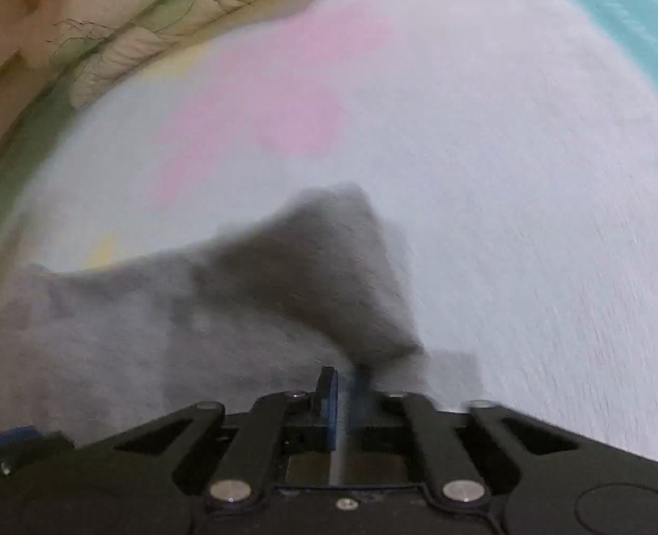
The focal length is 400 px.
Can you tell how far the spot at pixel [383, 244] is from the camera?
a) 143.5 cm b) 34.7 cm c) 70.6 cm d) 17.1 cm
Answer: d
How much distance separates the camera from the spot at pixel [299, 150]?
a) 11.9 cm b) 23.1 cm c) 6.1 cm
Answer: b
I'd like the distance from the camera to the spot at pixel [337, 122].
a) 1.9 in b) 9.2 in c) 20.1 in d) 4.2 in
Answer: b
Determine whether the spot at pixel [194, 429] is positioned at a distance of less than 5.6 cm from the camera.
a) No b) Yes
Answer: a
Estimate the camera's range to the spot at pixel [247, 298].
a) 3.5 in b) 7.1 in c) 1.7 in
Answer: b
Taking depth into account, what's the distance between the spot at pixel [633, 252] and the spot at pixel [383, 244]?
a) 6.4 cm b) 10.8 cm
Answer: b
